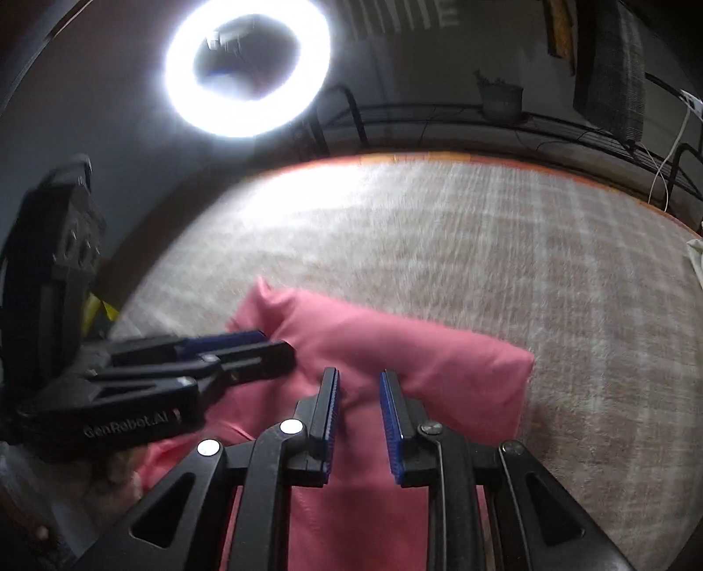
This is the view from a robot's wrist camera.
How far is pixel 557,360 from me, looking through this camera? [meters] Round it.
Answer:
0.12 meters
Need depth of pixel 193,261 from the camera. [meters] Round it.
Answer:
0.31 meters
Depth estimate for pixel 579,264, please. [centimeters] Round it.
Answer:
15 centimeters
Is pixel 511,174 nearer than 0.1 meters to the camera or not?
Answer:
no
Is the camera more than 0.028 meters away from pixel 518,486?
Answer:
yes
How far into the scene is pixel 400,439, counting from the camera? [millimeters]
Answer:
73 millimeters
